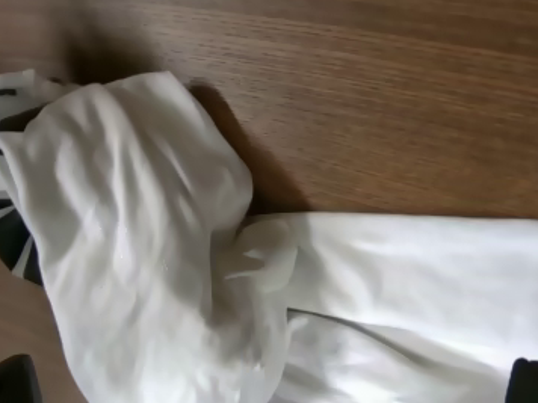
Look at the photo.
How far is it from the fingertips to the limp white garment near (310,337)?
A. 8 centimetres B. 17 centimetres C. 25 centimetres D. 12 centimetres

B

